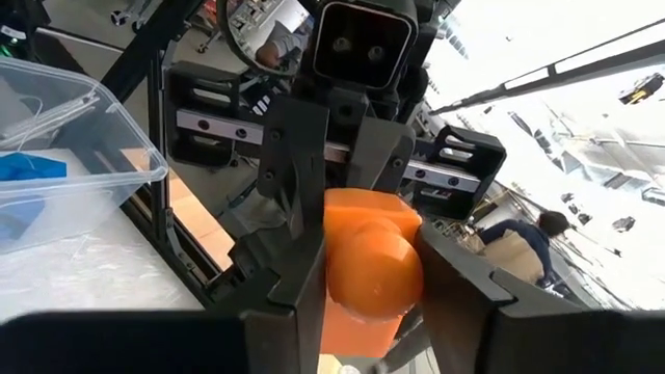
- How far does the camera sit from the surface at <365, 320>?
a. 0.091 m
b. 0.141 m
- a.
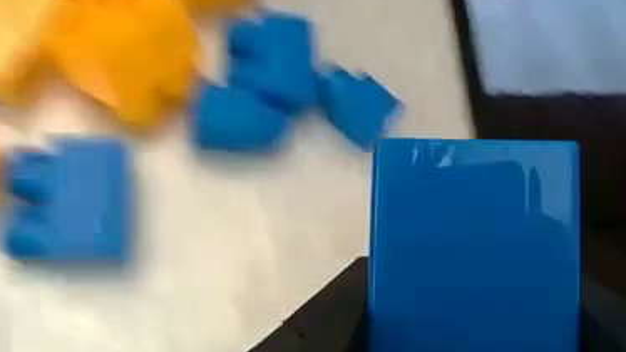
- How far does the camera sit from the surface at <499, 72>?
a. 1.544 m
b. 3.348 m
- a.
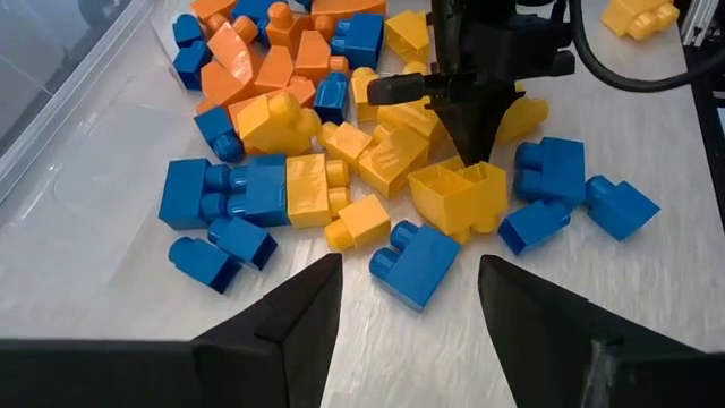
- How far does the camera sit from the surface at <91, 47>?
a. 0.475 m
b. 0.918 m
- a.
